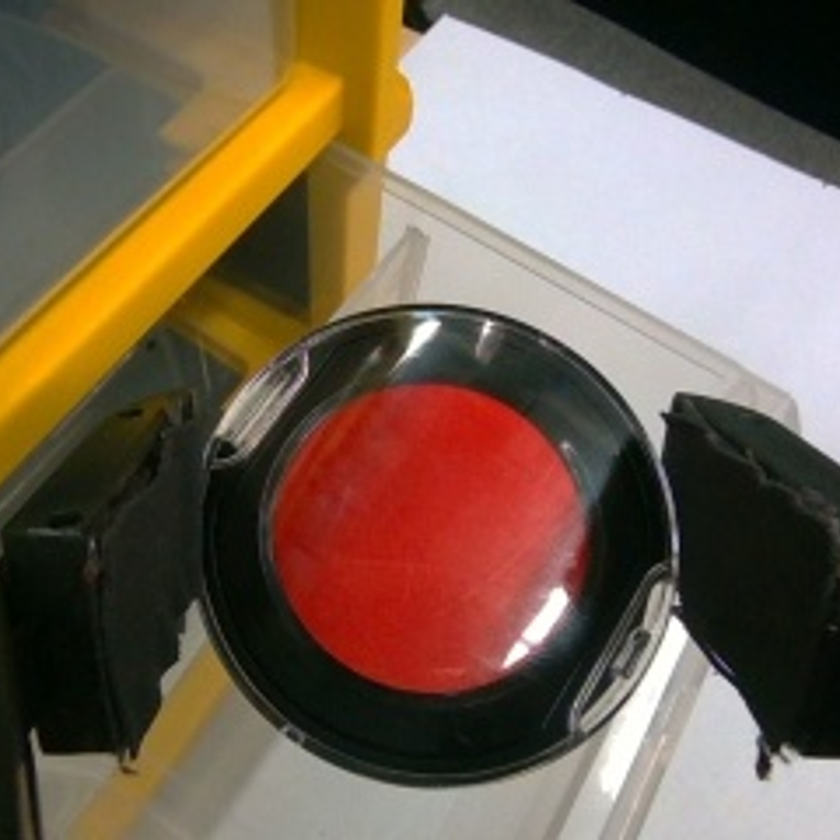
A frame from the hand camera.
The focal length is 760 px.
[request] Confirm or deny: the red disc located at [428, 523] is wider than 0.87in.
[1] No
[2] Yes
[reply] [2] Yes
